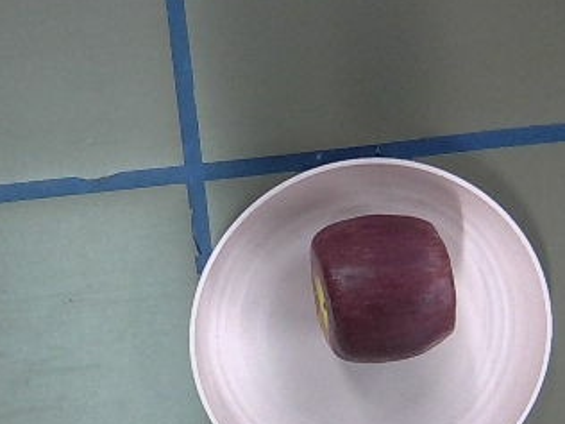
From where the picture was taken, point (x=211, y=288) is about 45.3 cm away.
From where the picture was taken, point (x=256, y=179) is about 46.9 cm away.
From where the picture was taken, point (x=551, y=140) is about 47.3 cm away.
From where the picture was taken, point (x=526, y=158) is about 47.4 cm away.
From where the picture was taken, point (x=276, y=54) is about 46.0 cm away.
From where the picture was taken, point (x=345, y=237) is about 41.6 cm away.
